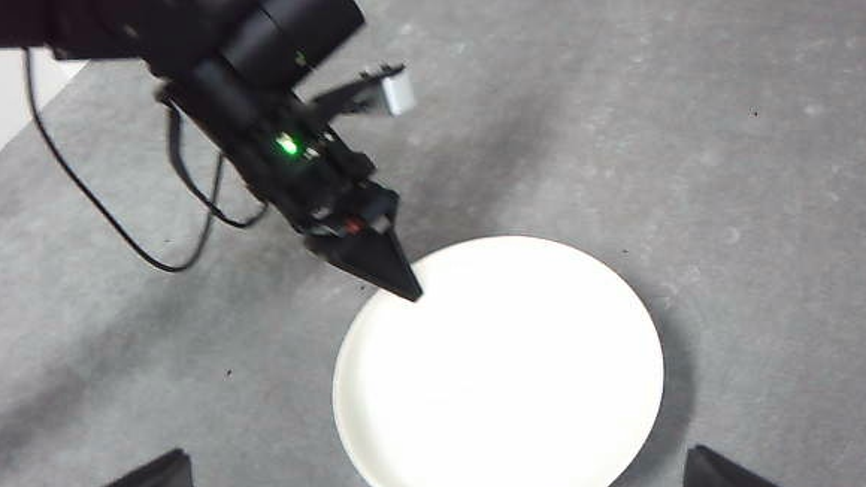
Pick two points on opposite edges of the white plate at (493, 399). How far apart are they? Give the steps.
Actual size ≈ 20.3 cm
Edges: (369, 482), (629, 287)
Size in pixels = √((629 − 369)² + (482 − 287)²) = 325 px
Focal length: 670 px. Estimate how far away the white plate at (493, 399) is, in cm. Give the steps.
Distance = focal length × actual size ÷ size in pixels = 670 × 20.3 ÷ 325 = 41.8 cm
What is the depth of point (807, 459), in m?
0.380
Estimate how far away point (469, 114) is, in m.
0.620
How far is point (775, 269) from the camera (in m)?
0.452
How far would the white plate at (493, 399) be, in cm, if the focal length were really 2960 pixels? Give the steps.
Distance = focal length × actual size ÷ size in pixels = 2960 × 20.3 ÷ 325 = 184.9 cm
